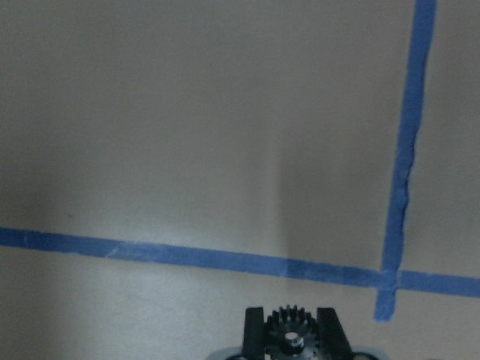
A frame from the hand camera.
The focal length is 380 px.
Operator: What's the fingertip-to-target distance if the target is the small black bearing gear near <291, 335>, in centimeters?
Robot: about 1.7 centimeters
